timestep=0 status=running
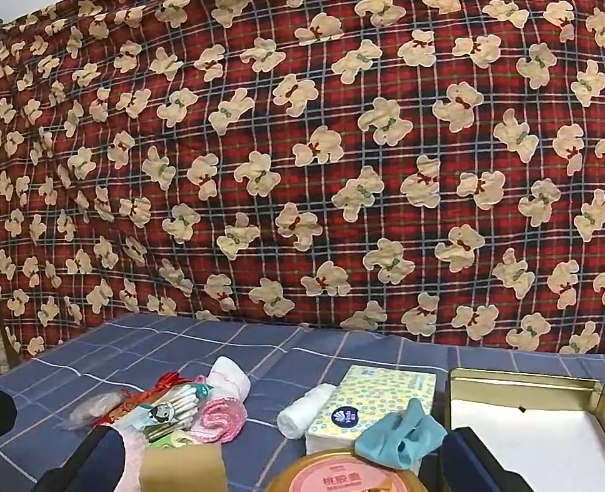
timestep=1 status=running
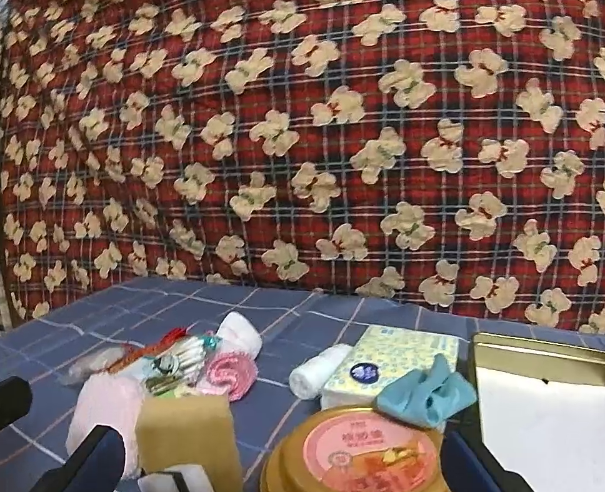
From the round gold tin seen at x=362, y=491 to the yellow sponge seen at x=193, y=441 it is 10 cm.
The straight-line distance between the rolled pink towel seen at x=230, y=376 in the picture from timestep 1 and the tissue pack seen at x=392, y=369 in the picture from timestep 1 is 14 cm.
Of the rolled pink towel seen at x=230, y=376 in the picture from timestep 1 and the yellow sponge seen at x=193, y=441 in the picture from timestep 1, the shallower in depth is the yellow sponge.
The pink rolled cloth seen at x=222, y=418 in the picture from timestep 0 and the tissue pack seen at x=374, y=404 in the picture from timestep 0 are 14 cm apart.
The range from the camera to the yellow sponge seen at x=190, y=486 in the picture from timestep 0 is 20 cm.
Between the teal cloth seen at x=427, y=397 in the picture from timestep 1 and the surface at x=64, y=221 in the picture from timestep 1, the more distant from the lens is the surface at x=64, y=221 in the picture from timestep 1.
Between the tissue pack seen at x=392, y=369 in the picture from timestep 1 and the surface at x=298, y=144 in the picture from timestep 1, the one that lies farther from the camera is the surface at x=298, y=144 in the picture from timestep 1.
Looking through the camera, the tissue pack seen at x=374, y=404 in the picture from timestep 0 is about 30 cm away.
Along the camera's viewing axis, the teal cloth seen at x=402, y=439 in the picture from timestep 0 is 22 cm out.
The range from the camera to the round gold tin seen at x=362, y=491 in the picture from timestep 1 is 15 cm.
